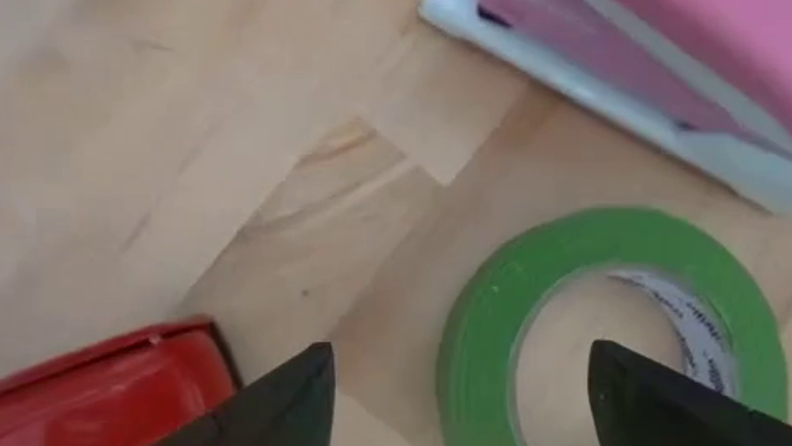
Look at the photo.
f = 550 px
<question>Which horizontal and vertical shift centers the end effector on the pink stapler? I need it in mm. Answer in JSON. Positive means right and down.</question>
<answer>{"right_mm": 73, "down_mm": -59}</answer>
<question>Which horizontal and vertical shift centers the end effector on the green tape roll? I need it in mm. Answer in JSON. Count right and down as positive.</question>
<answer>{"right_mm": 59, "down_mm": -2}</answer>
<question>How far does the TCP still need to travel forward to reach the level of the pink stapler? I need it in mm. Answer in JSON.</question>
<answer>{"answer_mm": 68}</answer>
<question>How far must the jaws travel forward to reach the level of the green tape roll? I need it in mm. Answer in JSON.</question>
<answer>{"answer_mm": 77}</answer>
